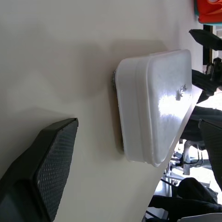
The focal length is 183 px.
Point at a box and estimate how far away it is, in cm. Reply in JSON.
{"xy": [155, 106], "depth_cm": 11.8}
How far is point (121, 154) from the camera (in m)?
0.148
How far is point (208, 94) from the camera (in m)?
0.299
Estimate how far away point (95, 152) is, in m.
0.116
